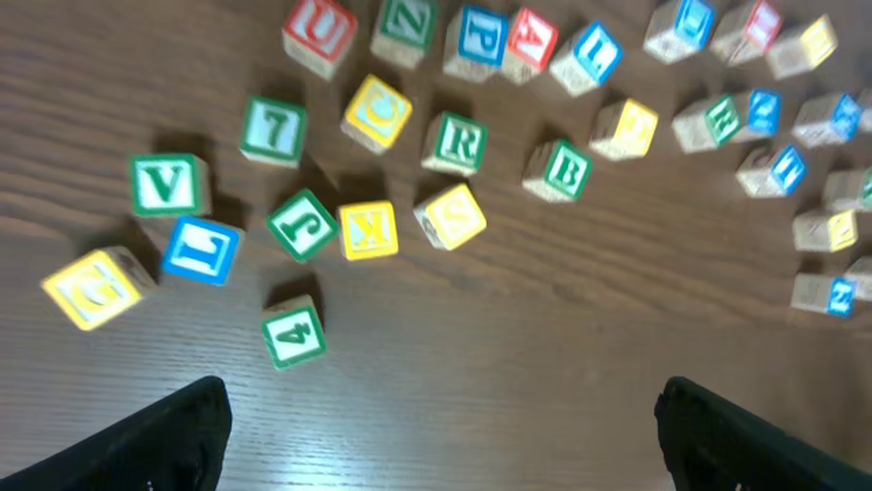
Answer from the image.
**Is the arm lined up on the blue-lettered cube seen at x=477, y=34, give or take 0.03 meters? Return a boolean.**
false

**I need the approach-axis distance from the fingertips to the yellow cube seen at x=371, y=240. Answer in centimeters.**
That'd be 15.9 centimeters.

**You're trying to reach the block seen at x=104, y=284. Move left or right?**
Left, I think.

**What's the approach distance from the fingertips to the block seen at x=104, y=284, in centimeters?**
Approx. 11.3 centimeters.

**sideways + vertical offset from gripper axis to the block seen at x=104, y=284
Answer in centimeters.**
In the gripper's frame, pointing the fingers straight at the block seen at x=104, y=284 calls for a shift of 16.3 centimeters to the left and 3.9 centimeters down.

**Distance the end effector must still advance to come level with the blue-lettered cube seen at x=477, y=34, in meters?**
The blue-lettered cube seen at x=477, y=34 is 0.224 meters ahead.

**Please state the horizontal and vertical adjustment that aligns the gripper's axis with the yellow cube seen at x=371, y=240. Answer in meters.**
Move the gripper 0.038 meters to the left and 0.037 meters down.

